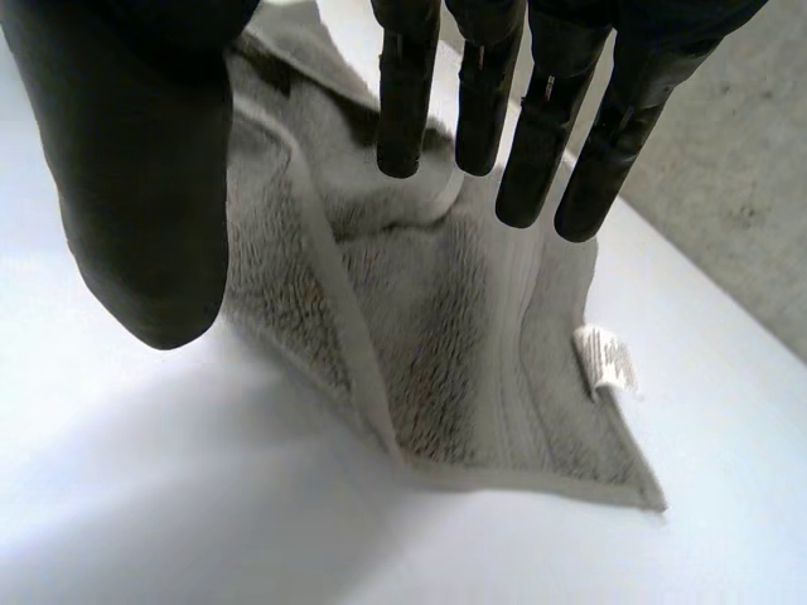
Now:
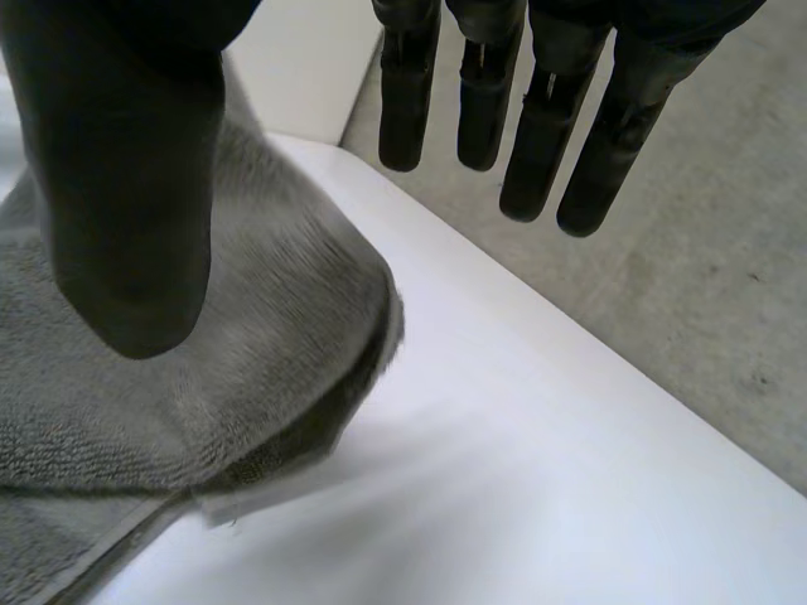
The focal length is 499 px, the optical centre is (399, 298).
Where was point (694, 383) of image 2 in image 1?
[680, 216]
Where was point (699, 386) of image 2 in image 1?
[684, 219]
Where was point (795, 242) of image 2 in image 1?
out of view
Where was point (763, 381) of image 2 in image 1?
[752, 213]
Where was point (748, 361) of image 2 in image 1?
[741, 191]
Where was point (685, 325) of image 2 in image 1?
[682, 153]
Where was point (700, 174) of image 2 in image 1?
out of view
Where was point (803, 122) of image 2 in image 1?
out of view
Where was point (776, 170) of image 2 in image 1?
out of view
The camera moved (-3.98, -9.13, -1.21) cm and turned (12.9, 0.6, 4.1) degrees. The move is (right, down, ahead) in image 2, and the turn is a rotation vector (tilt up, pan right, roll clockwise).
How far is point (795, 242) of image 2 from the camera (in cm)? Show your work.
Match in image 1: out of view, so can't triangulate
Depth ≈ 52.6 cm
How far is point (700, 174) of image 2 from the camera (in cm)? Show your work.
Match in image 1: out of view, so can't triangulate
Depth ≈ 58.1 cm
